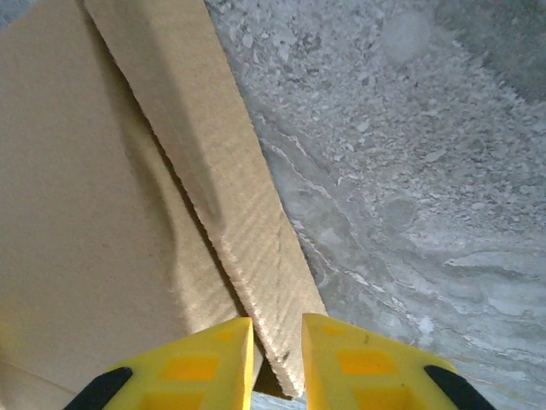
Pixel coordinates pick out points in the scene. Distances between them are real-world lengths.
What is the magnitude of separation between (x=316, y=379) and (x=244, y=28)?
101 mm

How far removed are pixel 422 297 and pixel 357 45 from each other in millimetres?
93

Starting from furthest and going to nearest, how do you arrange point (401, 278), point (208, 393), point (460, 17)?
point (401, 278) → point (460, 17) → point (208, 393)

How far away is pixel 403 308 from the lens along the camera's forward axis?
13.3 cm

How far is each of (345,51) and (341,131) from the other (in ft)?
0.078

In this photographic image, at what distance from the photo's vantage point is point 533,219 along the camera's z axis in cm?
9.6

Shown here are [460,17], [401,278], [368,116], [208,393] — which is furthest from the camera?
[401,278]

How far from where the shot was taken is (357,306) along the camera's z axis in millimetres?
143

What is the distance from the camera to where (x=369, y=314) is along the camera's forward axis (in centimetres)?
14.2

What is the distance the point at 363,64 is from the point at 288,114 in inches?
1.15

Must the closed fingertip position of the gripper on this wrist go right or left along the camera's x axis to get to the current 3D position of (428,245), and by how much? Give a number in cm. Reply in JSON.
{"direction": "right", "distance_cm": 5.2}

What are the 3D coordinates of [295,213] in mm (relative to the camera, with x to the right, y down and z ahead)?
(8, 3, 132)

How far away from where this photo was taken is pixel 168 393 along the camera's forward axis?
0.192ft

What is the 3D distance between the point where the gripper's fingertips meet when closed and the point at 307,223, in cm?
5.0

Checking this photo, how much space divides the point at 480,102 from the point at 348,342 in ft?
0.231

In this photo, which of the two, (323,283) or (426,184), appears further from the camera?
(323,283)

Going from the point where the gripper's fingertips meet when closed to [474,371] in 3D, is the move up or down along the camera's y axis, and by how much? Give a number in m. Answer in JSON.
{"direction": "down", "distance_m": 0.032}

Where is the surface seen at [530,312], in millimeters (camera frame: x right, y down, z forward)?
(86, 36, 110)

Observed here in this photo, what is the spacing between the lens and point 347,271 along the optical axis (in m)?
0.136

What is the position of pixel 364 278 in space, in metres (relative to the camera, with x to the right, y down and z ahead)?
(0.036, 0.029, 0.134)

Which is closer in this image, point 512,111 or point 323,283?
point 512,111

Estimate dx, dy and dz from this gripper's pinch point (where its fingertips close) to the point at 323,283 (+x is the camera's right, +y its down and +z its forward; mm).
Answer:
(21, -2, 52)

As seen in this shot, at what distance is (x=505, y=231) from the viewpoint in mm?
101

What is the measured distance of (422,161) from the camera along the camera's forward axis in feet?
0.332

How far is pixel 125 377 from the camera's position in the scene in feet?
0.201

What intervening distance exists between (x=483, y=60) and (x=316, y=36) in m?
0.044
